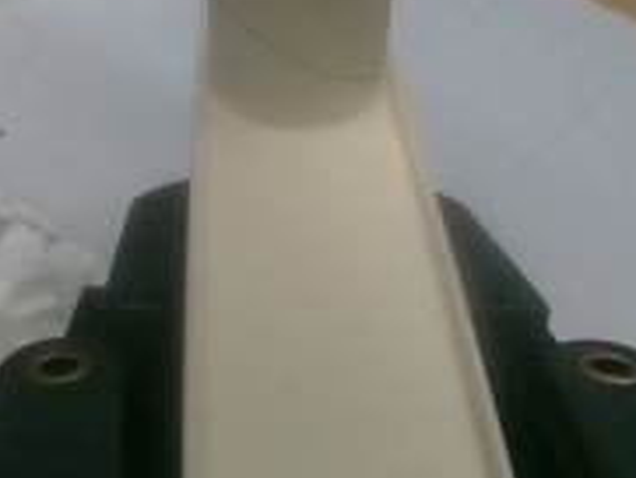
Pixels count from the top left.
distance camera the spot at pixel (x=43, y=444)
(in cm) 6.1 cm
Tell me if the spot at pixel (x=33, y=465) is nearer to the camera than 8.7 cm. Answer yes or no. Yes
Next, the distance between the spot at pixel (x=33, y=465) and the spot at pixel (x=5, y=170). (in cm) 15.6 cm
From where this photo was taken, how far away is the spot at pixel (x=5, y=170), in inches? 7.8 in
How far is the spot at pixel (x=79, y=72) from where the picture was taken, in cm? 23.6 cm
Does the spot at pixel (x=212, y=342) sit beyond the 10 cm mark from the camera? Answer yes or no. No
